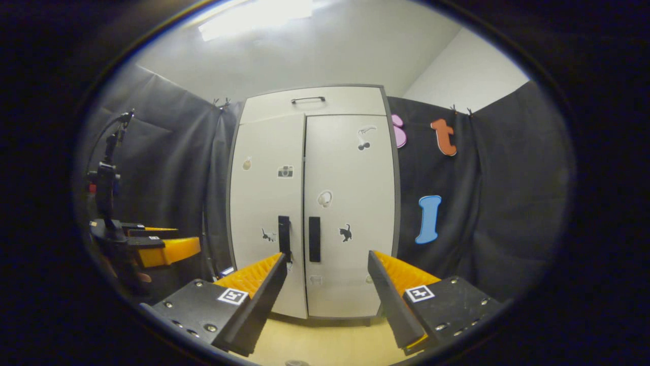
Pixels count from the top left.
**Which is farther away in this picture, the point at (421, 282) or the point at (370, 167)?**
point at (370, 167)

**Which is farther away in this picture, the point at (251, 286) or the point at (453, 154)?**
point at (453, 154)

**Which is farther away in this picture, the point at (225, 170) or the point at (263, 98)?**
point at (225, 170)

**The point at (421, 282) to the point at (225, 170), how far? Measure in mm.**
1105

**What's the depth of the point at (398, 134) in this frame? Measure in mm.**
766

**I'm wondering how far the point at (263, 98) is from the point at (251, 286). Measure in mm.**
662

